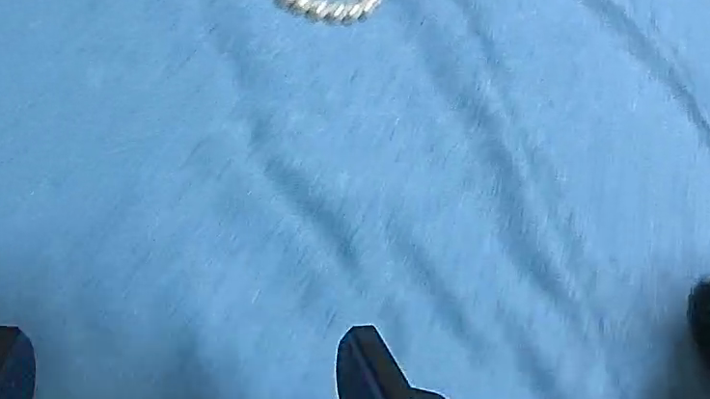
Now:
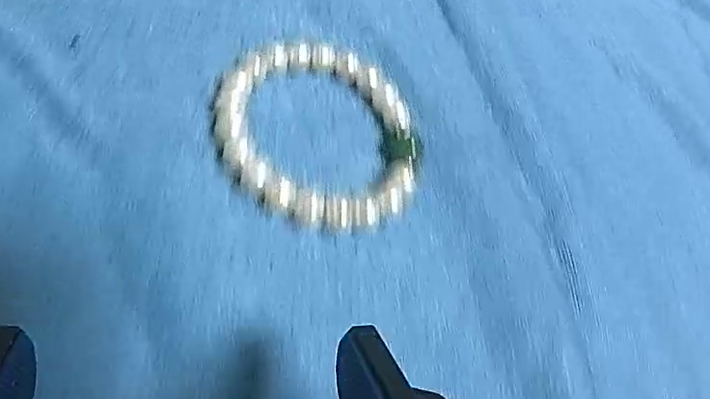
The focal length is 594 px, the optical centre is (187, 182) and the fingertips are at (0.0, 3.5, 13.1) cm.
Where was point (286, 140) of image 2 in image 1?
out of view
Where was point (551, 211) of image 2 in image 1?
[473, 18]
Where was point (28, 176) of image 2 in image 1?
[156, 1]
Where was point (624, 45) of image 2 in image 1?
out of view
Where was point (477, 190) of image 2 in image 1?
[422, 3]
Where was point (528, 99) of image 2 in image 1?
out of view
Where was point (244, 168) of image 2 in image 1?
out of view
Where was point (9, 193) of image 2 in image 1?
[145, 10]
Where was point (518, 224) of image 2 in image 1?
[450, 21]
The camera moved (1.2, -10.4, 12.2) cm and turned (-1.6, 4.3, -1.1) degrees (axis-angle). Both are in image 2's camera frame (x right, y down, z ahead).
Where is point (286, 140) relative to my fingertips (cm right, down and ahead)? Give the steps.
In image 1: out of view, so can't triangulate
Depth ≈ 18.5 cm
Right of the camera = (x - centre x) × depth / focal length = (286 - 187) × 18.5 / 594 = 3.1 cm
Down from the camera = (y - centre y) × depth / focal length = (140 - 182) × 18.5 / 594 = -1.3 cm
From the fingertips = (right, down, depth) - fingertips = (3.1, -1.3, 18.5) - (0.0, 3.5, 13.1) = (3.1, -4.8, 5.4) cm
Would the fingertips close on that exact spot? no
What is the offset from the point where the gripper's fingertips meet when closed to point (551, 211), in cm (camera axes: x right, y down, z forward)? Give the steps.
In image 1: (473, 18)
Lens distortion: too large to triangulate
Depth ≈ 17.5 cm
Right of the camera ≈ 12.4 cm
Down from the camera ≈ 1.0 cm
From the fingertips = (right, down, depth) - fingertips = (12.4, 1.0, 17.5) - (0.0, 3.5, 13.1) = (12.4, -2.5, 4.4) cm
Would the fingertips close on that exact spot? no
